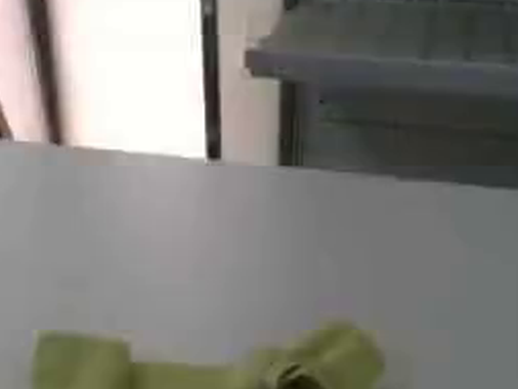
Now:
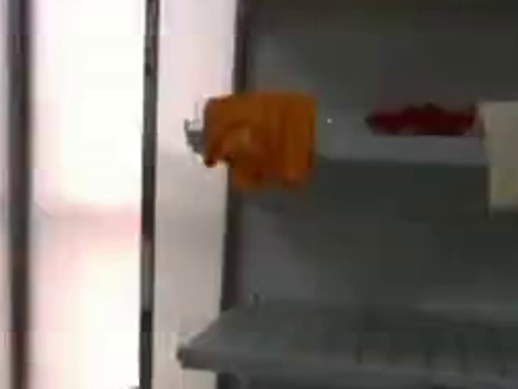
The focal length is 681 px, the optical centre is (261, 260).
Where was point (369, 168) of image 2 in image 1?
out of view
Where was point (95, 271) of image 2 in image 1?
out of view
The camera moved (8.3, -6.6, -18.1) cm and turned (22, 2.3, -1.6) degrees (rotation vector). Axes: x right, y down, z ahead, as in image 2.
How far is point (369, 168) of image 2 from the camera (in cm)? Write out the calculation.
Same point in image 1: out of view, so can't triangulate
Depth by eye: about 141.9 cm
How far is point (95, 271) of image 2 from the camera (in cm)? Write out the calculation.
Same point in image 1: out of view, so can't triangulate
Depth by eye: about 186.6 cm
